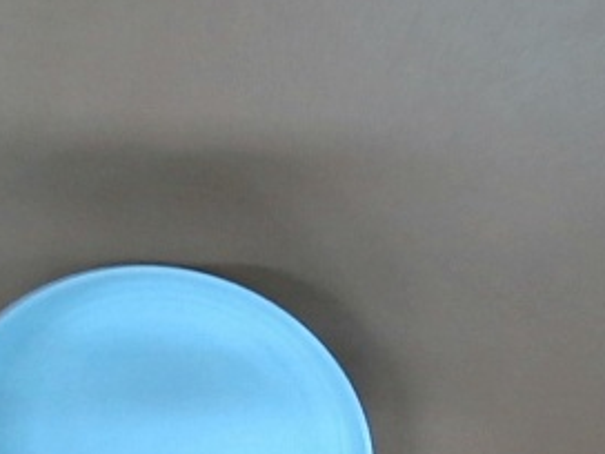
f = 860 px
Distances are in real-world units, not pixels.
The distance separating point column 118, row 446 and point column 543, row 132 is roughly 10 in.
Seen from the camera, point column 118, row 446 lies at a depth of 16 in.
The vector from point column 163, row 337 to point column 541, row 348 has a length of 7 in.
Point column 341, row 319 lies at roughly 16 in from the camera.
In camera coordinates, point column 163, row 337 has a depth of 16 in.
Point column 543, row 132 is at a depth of 15 in.
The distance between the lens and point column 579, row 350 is 15 in.
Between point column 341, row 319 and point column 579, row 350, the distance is 4 in.
